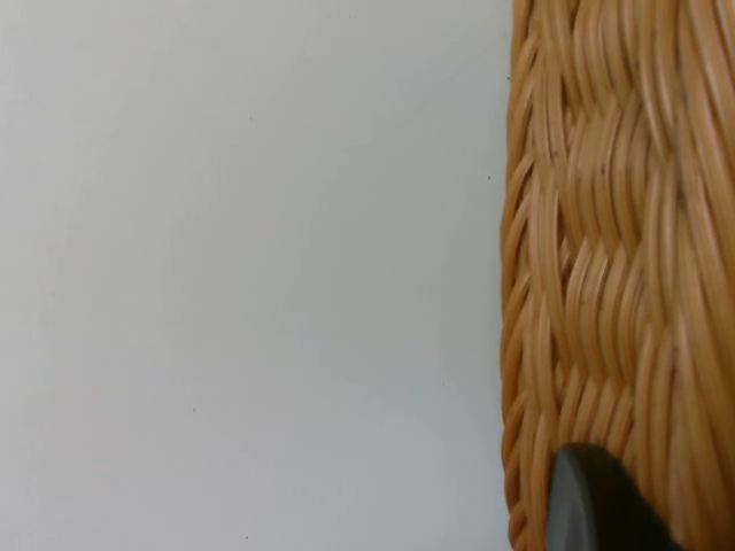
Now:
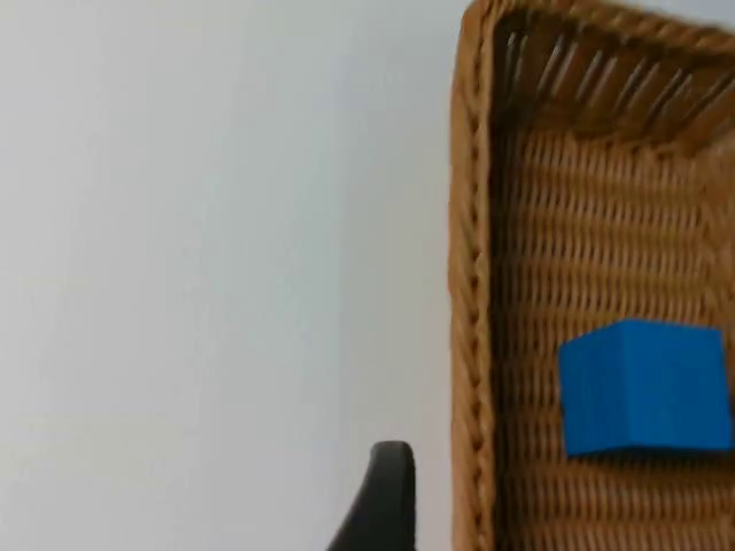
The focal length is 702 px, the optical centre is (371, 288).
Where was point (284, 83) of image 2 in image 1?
out of view
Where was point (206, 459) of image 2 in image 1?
[178, 112]
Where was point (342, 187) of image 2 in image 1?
out of view
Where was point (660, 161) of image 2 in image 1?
out of view
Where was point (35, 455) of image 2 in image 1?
out of view
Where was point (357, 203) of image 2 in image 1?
out of view
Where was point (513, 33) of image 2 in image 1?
out of view
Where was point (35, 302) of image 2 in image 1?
out of view
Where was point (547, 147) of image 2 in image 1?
out of view
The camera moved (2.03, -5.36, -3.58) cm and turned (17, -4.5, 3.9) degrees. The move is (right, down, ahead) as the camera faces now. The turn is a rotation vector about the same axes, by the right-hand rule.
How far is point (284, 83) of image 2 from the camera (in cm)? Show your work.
In image 1: out of view, so can't triangulate
Estimated depth ≈ 34.2 cm
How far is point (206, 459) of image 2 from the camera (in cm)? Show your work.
In image 1: (178, 112)
Lens distortion: small
Without the rotation = (178, 112) rotated by (-17, 4.5, -3.9) degrees = (237, 336)
Shift in y = 336 − 459 = -123 px
Pixels from centre = 336 − 288 = 48 px
Depth = (focal length × move down − pixels from centre × move ahead) ÷ shift = (702 × (-5.36) − 48 × (-3.58)) ÷ (-123) = (-3762.72 − (-171.84)) ÷ (-123) = -3590.88 ÷ (-123) = 29.2 cm
